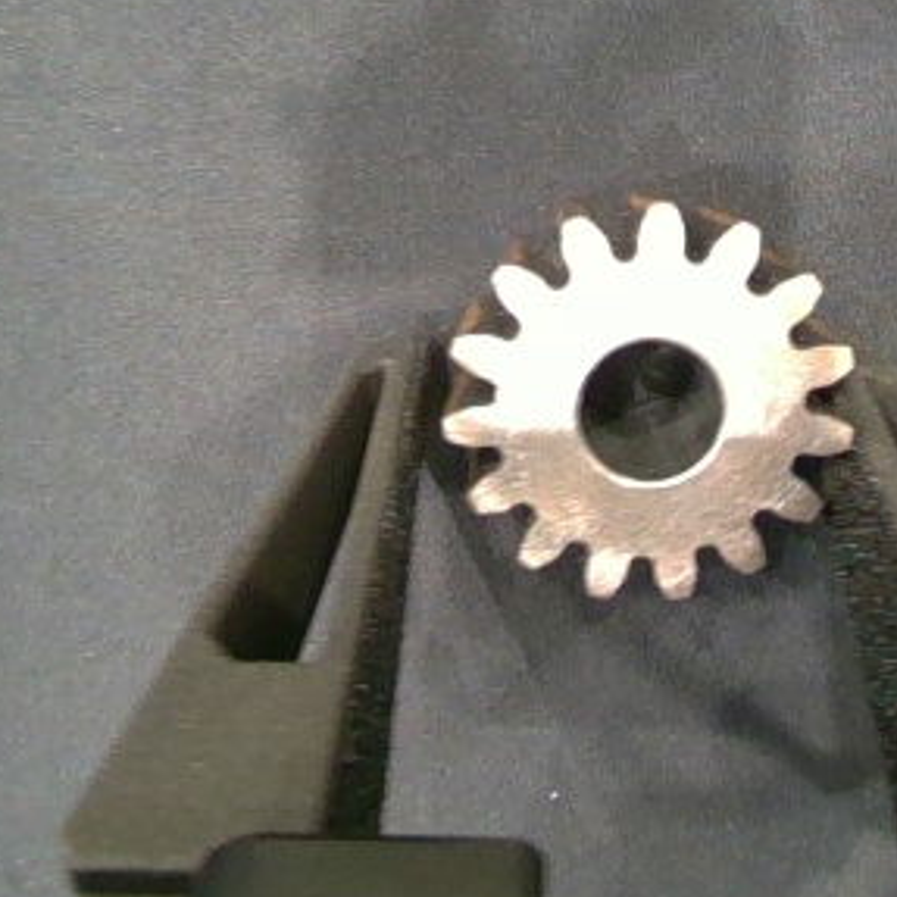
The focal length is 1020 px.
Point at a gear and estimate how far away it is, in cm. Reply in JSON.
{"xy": [657, 298], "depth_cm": 10.8}
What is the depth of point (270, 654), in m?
0.083
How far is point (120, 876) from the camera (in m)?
0.063
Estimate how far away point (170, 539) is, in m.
0.134
